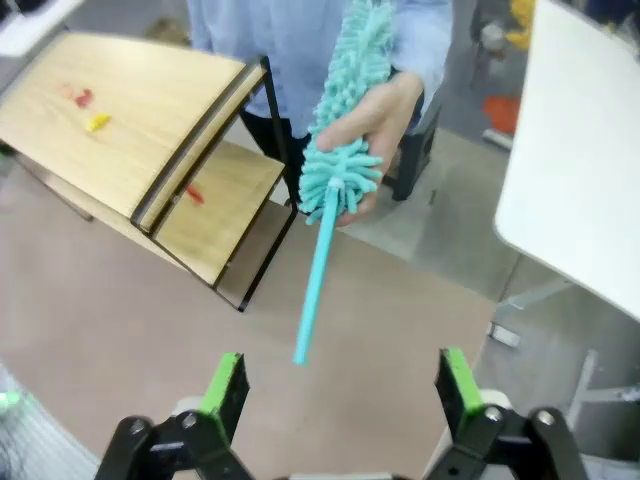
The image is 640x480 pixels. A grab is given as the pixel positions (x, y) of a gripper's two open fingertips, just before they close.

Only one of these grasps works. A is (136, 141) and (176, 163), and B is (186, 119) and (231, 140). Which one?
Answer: B

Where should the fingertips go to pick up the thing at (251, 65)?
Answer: [[186, 127], [227, 136]]

